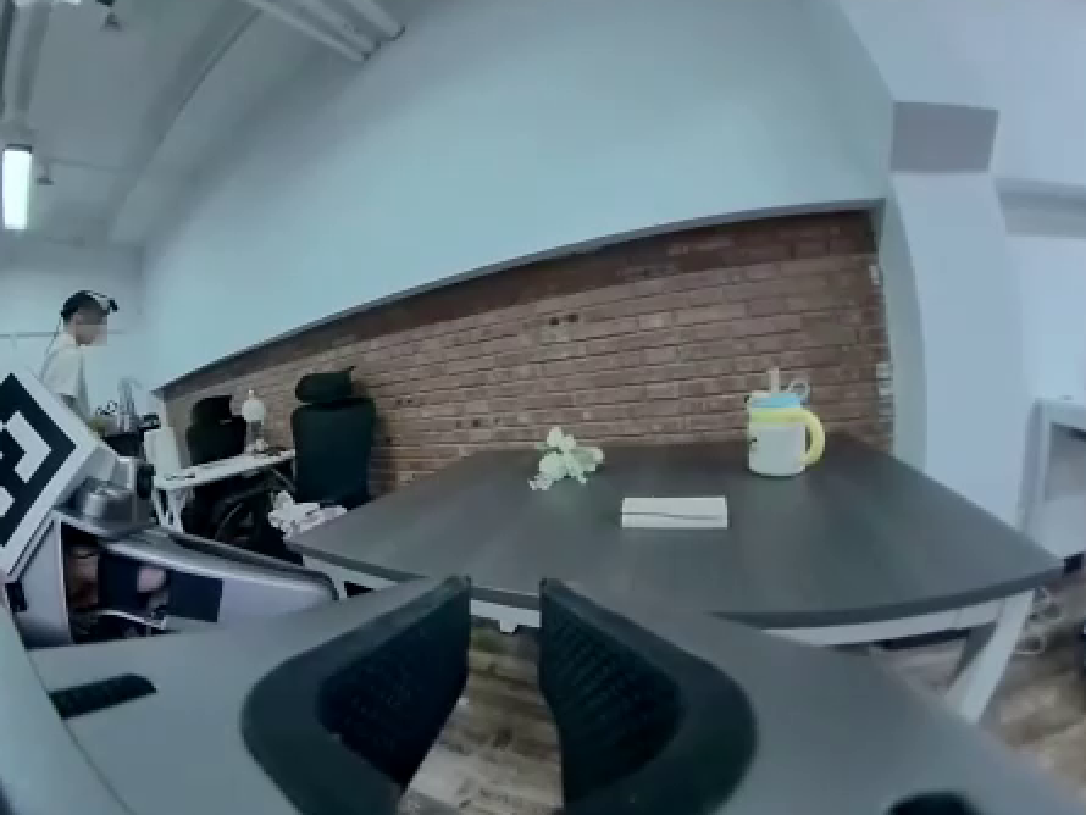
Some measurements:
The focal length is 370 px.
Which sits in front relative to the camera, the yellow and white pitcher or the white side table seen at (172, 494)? The yellow and white pitcher
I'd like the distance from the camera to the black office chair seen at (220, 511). About 164.6 centimeters
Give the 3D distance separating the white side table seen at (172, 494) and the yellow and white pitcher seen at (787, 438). About 222.8 centimeters
